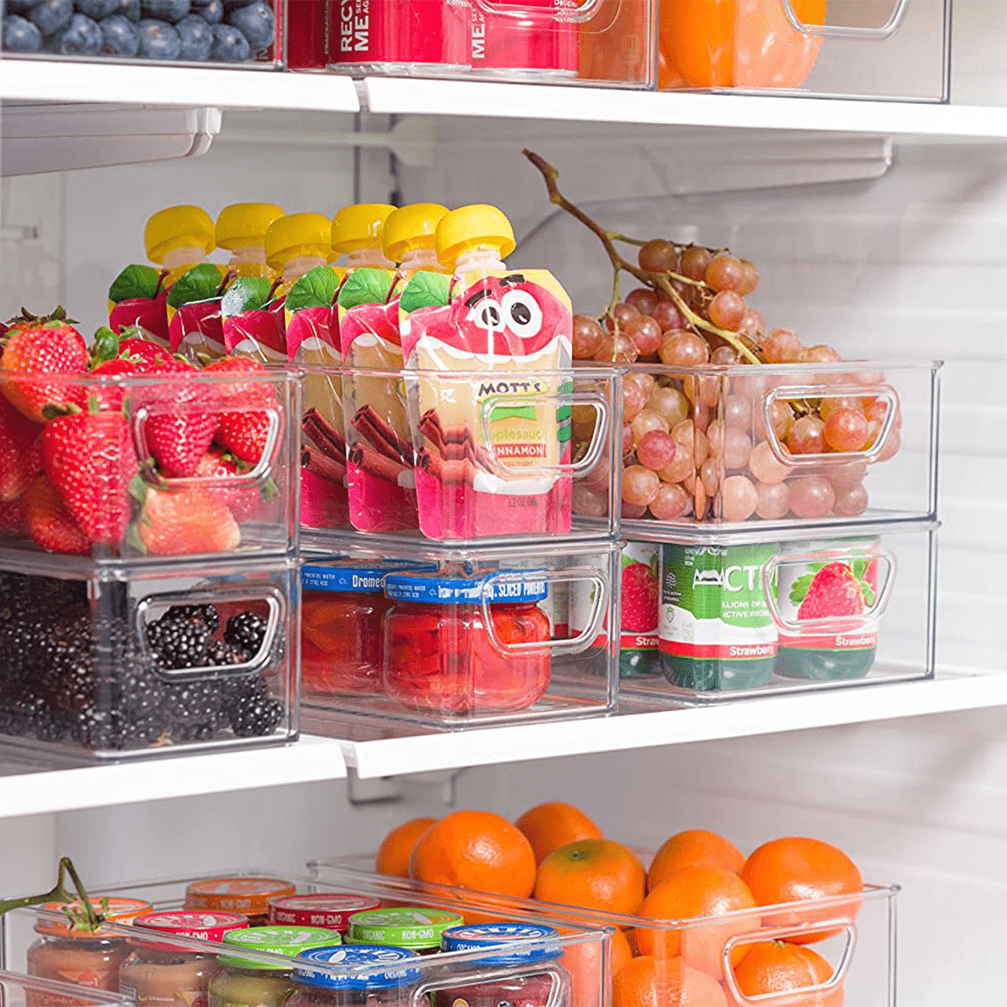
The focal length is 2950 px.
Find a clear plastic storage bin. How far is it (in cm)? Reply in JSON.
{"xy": [774, 445], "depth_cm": 137.0}
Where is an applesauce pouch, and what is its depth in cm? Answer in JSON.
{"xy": [492, 406], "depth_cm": 126.5}
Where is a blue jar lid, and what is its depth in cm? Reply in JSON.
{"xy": [465, 588], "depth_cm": 127.4}
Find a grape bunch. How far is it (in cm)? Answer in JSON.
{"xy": [727, 402], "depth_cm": 136.4}
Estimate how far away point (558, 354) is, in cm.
129.4
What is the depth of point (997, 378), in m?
1.485
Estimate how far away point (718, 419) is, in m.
1.362
